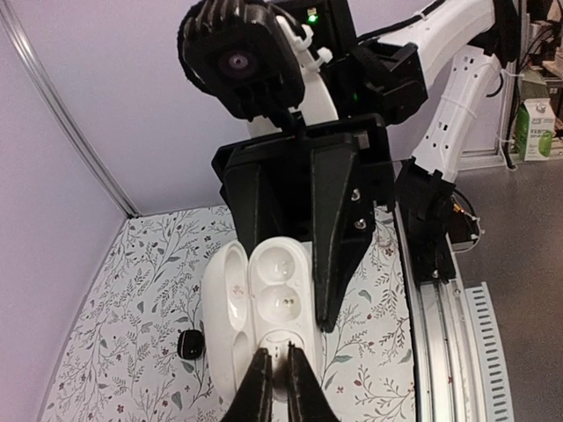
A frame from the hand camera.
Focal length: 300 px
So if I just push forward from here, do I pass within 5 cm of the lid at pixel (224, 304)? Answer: yes
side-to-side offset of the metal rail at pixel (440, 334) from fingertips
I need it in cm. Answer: 22.8 cm right
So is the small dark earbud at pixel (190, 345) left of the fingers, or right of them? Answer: left
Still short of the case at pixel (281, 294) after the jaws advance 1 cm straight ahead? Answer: yes
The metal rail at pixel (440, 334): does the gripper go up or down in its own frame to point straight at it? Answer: down
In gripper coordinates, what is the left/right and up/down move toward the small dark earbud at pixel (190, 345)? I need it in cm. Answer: 14.6 cm left / 30.7 cm down
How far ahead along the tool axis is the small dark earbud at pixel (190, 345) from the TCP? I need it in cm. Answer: 23.9 cm
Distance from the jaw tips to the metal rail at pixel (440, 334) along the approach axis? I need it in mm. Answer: 184 mm
